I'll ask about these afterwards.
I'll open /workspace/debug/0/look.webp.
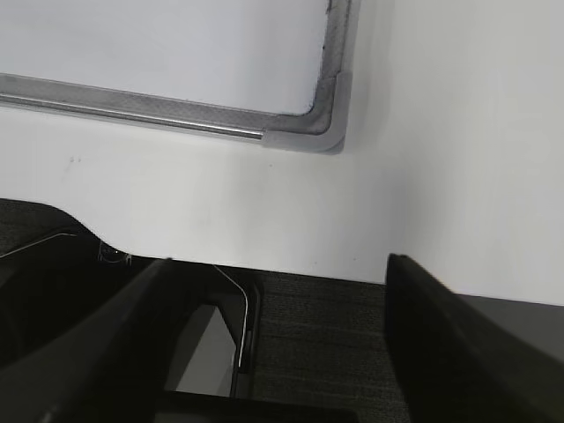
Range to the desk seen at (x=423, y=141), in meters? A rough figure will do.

0.26

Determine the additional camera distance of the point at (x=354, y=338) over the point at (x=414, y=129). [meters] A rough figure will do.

0.80

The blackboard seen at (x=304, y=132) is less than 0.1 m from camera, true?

Nope

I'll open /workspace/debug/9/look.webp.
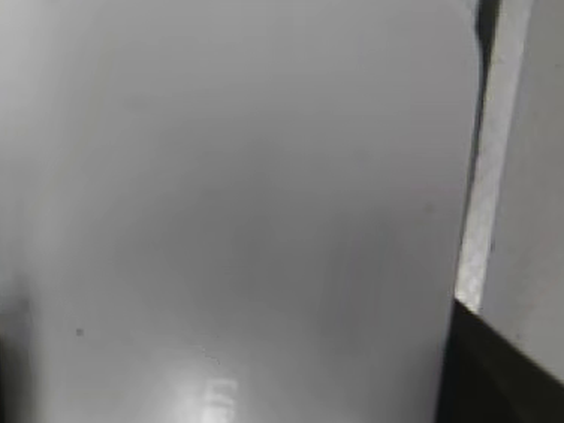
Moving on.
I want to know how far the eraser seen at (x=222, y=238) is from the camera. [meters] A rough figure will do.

0.09

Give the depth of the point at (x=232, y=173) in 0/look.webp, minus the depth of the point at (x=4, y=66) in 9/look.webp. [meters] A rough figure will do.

0.18

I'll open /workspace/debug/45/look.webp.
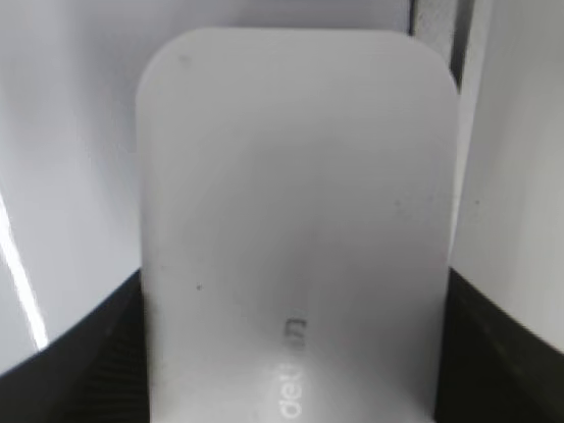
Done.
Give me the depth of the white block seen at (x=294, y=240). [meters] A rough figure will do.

0.10

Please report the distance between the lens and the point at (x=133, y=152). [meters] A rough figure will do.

0.14

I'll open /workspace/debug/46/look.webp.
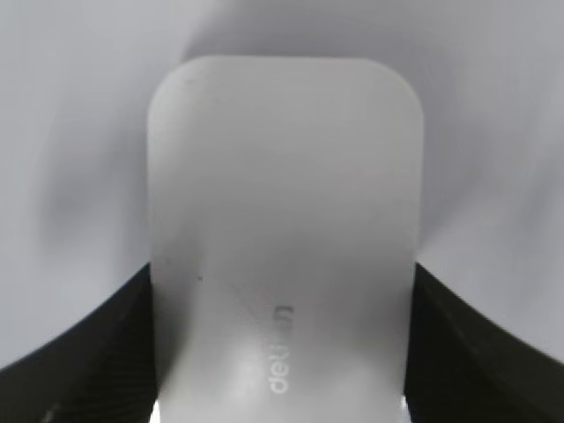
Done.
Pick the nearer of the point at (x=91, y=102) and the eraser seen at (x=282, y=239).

eraser seen at (x=282, y=239)

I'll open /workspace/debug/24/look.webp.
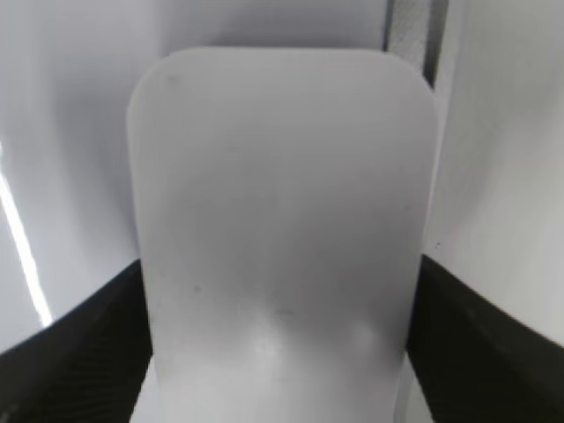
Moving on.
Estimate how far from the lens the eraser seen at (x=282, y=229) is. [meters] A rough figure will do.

0.09

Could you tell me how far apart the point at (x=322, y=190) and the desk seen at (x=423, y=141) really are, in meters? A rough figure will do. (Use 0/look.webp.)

0.07

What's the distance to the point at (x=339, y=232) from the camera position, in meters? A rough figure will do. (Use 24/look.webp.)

0.10

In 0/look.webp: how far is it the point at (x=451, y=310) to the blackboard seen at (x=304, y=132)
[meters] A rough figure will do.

0.17

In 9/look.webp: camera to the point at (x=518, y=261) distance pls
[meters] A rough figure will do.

0.15

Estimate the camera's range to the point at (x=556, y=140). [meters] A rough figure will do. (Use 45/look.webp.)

0.14

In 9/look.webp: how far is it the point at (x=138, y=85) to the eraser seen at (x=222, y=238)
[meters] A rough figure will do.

0.02

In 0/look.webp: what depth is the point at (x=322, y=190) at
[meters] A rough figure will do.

0.26

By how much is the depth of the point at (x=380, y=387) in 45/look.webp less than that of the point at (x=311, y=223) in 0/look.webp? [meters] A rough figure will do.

0.16

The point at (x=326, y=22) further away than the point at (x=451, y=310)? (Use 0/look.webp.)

Yep

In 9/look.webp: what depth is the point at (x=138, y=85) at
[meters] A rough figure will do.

0.09

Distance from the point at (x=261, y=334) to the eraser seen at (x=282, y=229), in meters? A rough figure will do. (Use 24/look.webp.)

0.03

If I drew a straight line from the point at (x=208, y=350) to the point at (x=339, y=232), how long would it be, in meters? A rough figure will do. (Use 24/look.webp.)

0.04

